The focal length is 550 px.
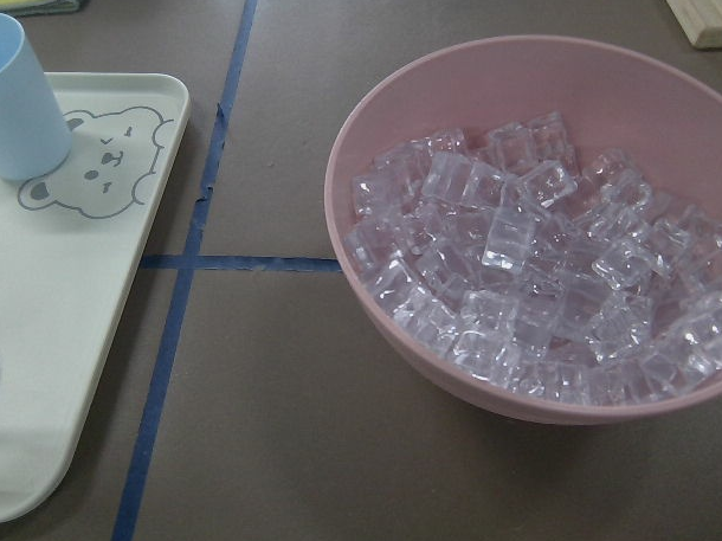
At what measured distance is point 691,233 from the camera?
0.270 meters

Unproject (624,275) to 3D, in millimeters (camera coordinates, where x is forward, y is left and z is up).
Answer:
(259, -123, -2)

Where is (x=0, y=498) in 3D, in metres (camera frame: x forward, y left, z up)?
(0.267, 0.177, -0.112)

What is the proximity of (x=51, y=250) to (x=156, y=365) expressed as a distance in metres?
0.112

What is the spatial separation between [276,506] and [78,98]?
0.338m

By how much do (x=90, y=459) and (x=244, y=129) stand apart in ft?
0.781

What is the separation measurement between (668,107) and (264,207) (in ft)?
0.780

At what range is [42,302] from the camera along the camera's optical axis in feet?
1.069

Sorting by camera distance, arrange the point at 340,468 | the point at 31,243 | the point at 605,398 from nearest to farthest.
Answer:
1. the point at 605,398
2. the point at 340,468
3. the point at 31,243

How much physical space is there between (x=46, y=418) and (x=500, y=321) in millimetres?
238

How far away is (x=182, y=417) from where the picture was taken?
11.36 inches

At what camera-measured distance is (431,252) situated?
0.273 meters

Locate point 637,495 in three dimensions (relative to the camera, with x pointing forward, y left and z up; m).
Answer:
(0.261, -0.131, -0.107)

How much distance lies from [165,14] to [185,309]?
29.5 cm

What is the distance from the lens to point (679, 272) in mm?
261

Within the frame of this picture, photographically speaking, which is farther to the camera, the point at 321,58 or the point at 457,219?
the point at 321,58

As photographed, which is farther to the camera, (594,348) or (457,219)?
(457,219)

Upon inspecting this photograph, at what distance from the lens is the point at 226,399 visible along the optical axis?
0.961 feet

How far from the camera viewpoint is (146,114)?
1.339 feet

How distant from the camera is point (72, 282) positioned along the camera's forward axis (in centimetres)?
33.3

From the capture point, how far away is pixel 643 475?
0.266 m

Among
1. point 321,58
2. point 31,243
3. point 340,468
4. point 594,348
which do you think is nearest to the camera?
point 594,348

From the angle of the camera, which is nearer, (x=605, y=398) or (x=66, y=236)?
(x=605, y=398)
